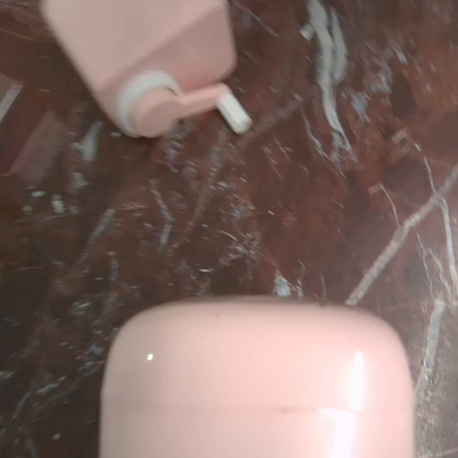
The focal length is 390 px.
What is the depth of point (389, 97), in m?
0.232
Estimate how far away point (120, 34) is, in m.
0.187
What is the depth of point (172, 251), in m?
0.219
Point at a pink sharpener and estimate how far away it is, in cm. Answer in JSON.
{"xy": [136, 18], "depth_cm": 18.8}
